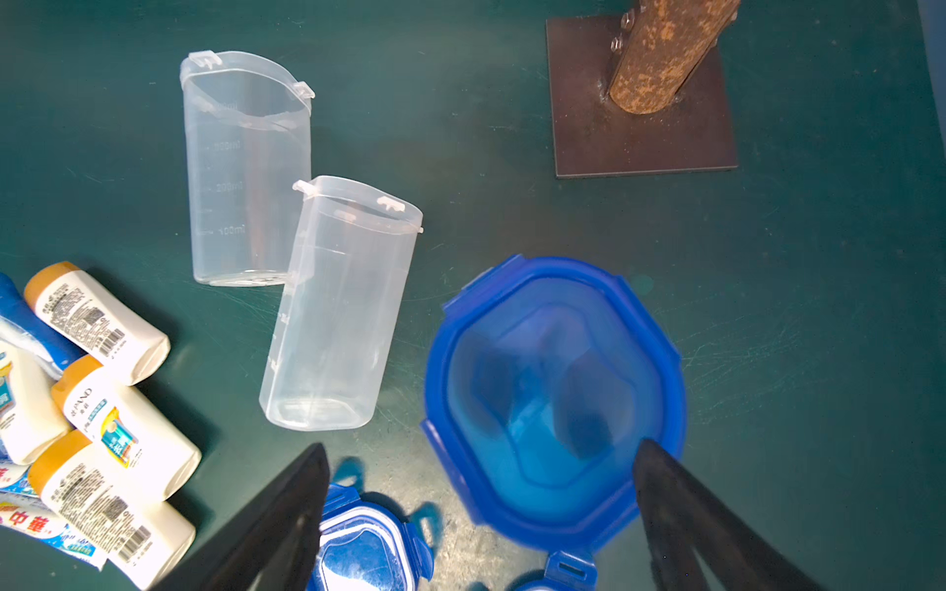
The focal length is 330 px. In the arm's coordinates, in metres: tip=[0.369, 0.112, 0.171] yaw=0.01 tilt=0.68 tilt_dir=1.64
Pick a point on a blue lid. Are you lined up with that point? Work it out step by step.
Blue lid: pixel (376, 555)
Where the gripper would land if lowered straight down: (486, 396)
Gap right in the picture ≈ -0.079 m
Gap up in the picture ≈ -0.100 m
Picture right, in the arm's axes = (cos(yaw), sin(yaw)) = (cos(0.01), sin(0.01)) = (1.000, 0.010)
Picture up, in the arm's axes = (-sin(yaw), cos(yaw)) = (-0.010, 1.000)
Move = gap right × picture right + gap up × picture up = -0.079 × (1.000, 0.010) + (-0.100) × (-0.010, 1.000) = (-0.078, -0.101) m
New position = tip + move = (0.369, 0.112) + (-0.078, -0.101) = (0.291, 0.011) m
Distance to move = √((-0.078)² + (-0.101)²) = 0.128 m
Lined up (within 0.02 m)? 0.128 ≥ 0.02, so no
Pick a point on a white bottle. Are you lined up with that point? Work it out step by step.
White bottle: pixel (110, 411)
Where the gripper would land if lowered straight down: (486, 396)
Gap right in the picture ≈ -0.273 m
Gap up in the picture ≈ -0.010 m
Picture right, in the arm's axes = (cos(yaw), sin(yaw)) = (cos(0.01), sin(0.01)) = (1.000, 0.010)
Picture up, in the arm's axes = (-sin(yaw), cos(yaw)) = (-0.010, 1.000)
Move = gap right × picture right + gap up × picture up = -0.273 × (1.000, 0.010) + (-0.010) × (-0.010, 1.000) = (-0.273, -0.013) m
New position = tip + move = (0.369, 0.112) + (-0.273, -0.013) = (0.096, 0.099) m
Distance to move = √((-0.273)² + (-0.013)²) = 0.273 m
Lined up (within 0.02 m)? 0.273 ≥ 0.02, so no
